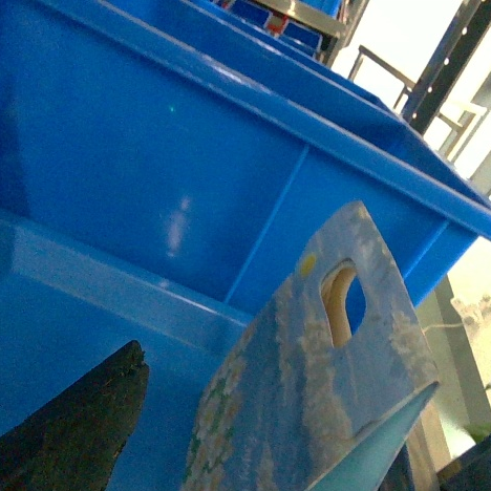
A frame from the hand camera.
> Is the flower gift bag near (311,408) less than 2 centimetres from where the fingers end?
No
